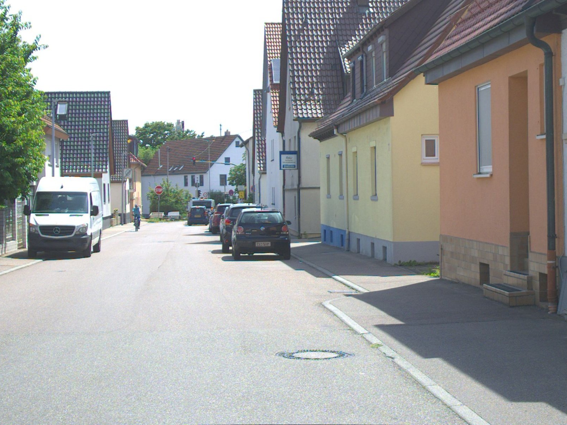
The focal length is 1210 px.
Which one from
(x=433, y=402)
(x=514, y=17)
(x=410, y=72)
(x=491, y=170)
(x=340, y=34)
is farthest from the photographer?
(x=340, y=34)

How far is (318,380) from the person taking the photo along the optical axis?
10.5 meters

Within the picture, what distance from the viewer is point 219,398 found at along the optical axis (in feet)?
31.1

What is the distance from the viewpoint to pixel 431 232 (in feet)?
91.9

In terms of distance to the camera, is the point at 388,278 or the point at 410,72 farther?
the point at 410,72

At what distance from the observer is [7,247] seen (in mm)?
38759

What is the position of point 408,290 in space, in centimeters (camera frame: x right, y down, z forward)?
(210, 129, 2031)

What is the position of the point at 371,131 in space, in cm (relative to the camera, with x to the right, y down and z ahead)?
(238, -219, 3291)

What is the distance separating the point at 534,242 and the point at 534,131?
1571 mm

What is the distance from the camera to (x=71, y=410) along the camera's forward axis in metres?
8.96

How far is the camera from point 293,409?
901 centimetres

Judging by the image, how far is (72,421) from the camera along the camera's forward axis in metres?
8.64

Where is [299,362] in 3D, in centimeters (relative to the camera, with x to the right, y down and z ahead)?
(15, 143, 1162)

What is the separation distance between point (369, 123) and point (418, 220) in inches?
178

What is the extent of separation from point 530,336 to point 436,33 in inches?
788

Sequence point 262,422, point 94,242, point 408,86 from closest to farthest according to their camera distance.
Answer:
point 262,422, point 408,86, point 94,242

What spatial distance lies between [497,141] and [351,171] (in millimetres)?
19183

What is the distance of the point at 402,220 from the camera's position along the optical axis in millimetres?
28095

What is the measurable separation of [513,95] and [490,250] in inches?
112

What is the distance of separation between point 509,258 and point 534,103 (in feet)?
7.76

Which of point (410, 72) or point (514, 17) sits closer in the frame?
point (514, 17)

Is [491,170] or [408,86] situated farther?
[408,86]

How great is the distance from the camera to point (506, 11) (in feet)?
61.9
